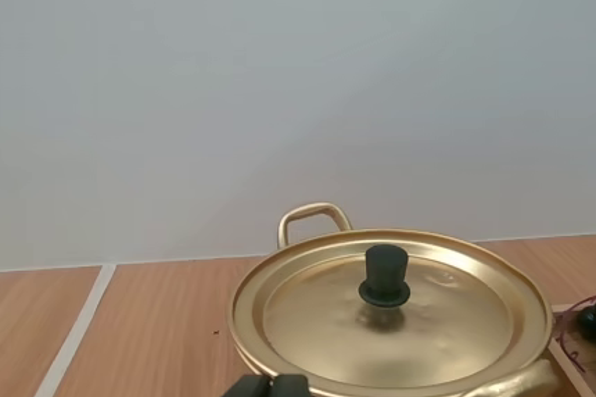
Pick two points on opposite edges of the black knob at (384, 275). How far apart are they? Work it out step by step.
Real size ≈ 3.3 cm
Edges: (384, 245), (384, 307)
Size in the image = 307 − 245 = 62 px
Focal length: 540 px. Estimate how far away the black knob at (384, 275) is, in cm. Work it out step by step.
Depth = focal length × real size / size in the image = 540 × 3.3 / 62 = 28.7 cm
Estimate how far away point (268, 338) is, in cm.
27.9
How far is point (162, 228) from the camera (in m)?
0.485
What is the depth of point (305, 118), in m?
0.447
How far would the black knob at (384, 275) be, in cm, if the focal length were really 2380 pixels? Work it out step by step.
Depth = focal length × real size / size in the image = 2380 × 3.3 / 62 = 126.7 cm
